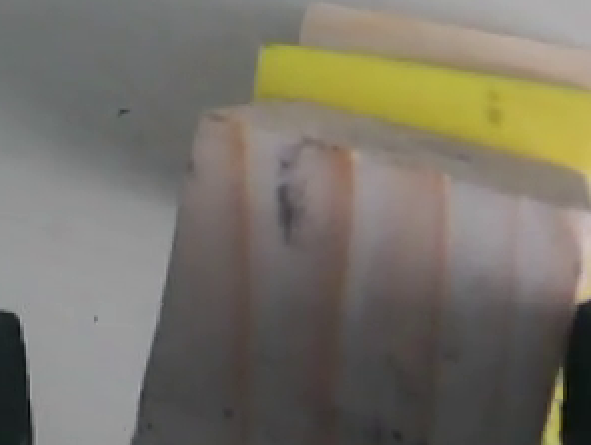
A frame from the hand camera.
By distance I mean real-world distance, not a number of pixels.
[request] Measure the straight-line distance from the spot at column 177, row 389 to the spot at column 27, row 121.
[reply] 9.3 inches
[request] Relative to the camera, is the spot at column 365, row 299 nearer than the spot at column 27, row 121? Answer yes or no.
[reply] yes
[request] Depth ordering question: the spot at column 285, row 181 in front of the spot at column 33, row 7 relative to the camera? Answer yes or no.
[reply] yes
